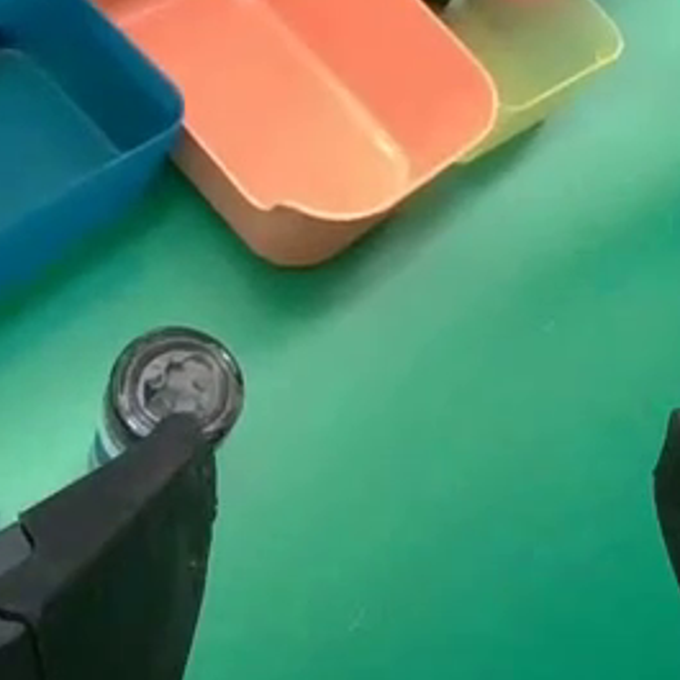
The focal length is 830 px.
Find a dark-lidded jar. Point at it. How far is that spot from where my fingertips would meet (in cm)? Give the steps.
Where the fingertips would meet: at (433, 458), depth ≈ 11.0 cm
Dark-lidded jar: at (168, 388), depth ≈ 27.6 cm
Forward = object depth − fingertip depth = 27.6 − 11.0 = 16.6 cm
Right of the fingertips ≈ -7.3 cm
Down from the fingertips ≈ 0.6 cm
Straight-line distance = √(forward² + right² + down²) = √(16.6² + (-7.3)² + 0.6²) = 18.1 cm
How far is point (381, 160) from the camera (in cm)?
47.8
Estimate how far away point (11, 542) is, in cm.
7.0
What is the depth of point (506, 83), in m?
0.543
